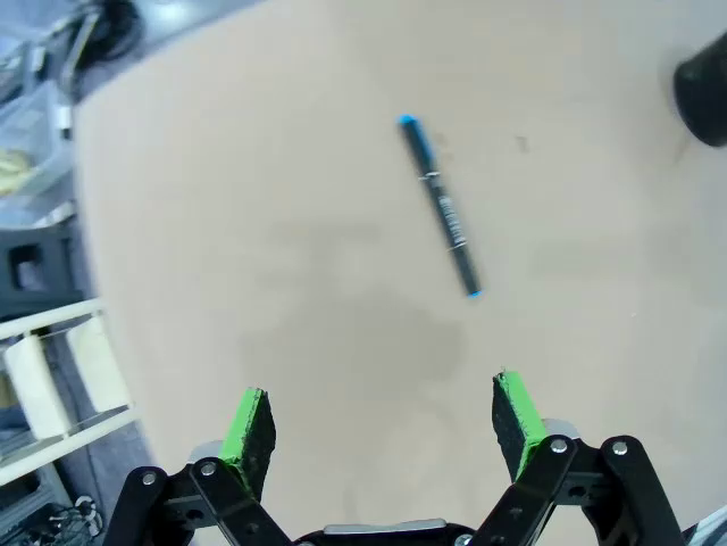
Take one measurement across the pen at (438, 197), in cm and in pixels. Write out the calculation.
True size ≈ 13.2 cm
Opposite edges: (404, 115), (479, 294)
Size in pixels = √((479 - 404)² + (294 - 115)²) = 194 px
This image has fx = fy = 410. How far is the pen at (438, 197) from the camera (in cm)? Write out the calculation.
Distance = focal length × true size / size in pixels = 410 × 13.2 / 194 = 27.9 cm
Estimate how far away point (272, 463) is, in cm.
30.5
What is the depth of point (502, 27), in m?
0.26
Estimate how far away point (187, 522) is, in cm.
9.1
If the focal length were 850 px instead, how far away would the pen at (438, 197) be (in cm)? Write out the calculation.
Distance = focal length × true size / size in pixels = 850 × 13.2 / 194 = 57.8 cm
